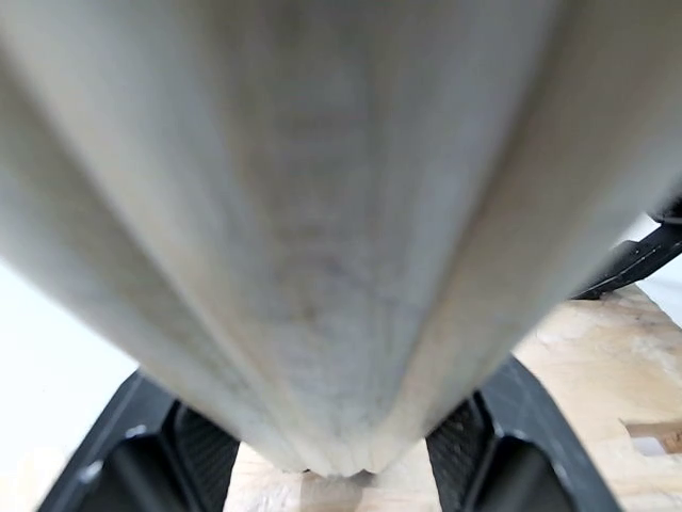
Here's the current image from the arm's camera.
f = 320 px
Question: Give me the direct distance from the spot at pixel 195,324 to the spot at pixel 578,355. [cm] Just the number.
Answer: 19.8

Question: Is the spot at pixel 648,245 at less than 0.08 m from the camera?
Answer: no

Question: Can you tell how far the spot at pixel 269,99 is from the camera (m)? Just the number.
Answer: 0.035

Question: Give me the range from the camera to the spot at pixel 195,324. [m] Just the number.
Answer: 0.051

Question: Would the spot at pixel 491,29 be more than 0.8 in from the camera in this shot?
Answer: yes

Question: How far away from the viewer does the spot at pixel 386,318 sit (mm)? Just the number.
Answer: 51

